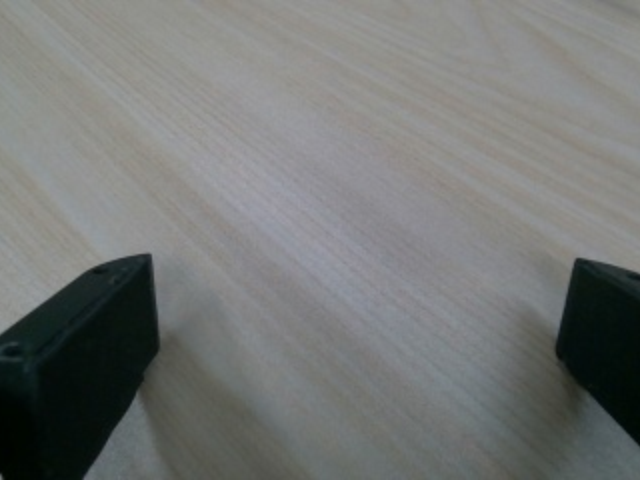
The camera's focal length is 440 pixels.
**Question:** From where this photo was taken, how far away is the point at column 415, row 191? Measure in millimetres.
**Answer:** 118 mm

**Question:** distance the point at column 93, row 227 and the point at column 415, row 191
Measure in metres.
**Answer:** 0.085 m

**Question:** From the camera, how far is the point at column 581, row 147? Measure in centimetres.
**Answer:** 12.5 cm

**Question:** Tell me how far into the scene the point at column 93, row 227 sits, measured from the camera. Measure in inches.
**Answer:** 4.4 in

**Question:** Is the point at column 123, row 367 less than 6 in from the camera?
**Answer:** yes

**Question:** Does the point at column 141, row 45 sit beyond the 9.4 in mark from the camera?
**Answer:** no

